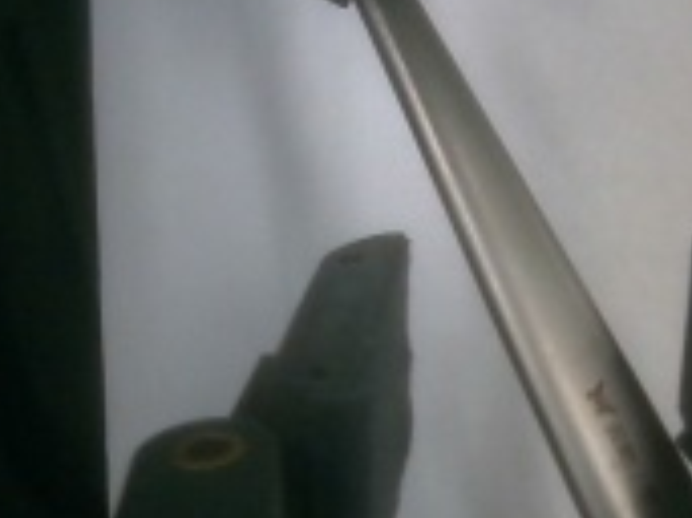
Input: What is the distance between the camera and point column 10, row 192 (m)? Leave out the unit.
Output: 0.18
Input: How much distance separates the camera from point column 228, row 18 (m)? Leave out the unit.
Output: 0.16
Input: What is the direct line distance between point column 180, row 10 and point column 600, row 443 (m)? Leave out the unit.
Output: 0.12
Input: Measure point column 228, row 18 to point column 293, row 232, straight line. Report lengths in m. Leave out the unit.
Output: 0.04
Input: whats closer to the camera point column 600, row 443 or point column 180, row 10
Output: point column 600, row 443
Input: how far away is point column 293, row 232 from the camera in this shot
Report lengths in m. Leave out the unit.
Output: 0.15
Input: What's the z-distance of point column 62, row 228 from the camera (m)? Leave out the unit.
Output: 0.17
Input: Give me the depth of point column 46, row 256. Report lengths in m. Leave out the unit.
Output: 0.17
